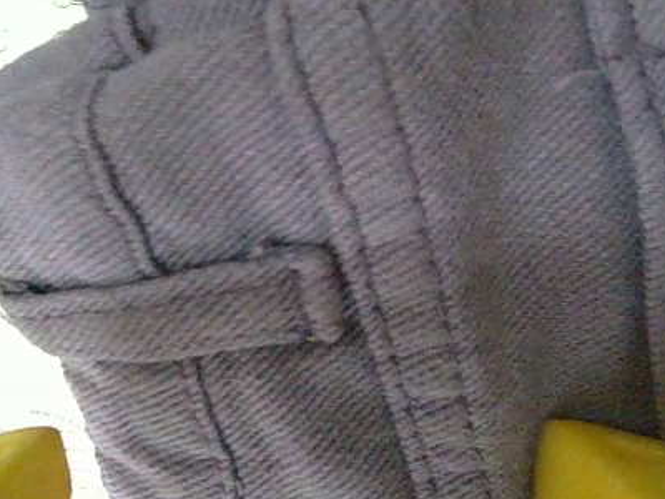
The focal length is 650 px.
(1) The surface at (197, 69) closer than 4 cm to the lens? Return a boolean.
Solution: False
(2) Can you tell how far the folded twill trousers at pixel (423, 143) is from the camera? Reply in plain English.
Solution: The distance between the camera and the folded twill trousers at pixel (423, 143) comes out to 7.0 cm.
(3) What is the distance between the camera and the surface at (59, 130)? Reply in plain English.
Solution: The depth of the surface at (59, 130) is 7.4 cm.
(4) what is distance between the folded twill trousers at pixel (423, 143) and the surface at (419, 152)
Reply in plain English.
Solution: The direct distance between the folded twill trousers at pixel (423, 143) and the surface at (419, 152) works out to 0.1 cm.
(5) Which object, the surface at (419, 152) or the surface at (45, 19), has more distance to the camera? Reply in plain English.
Solution: Of the surface at (419, 152) and the surface at (45, 19), the one sitting further away is the surface at (45, 19).
(6) What's the camera's distance to the surface at (364, 301)? Reply in plain English.
Solution: The camera depth at the surface at (364, 301) is 7.9 cm.
(7) Find the depth of the surface at (424, 125). Reply in plain English.
Solution: The distance between the camera and the surface at (424, 125) comes out to 7.0 cm.
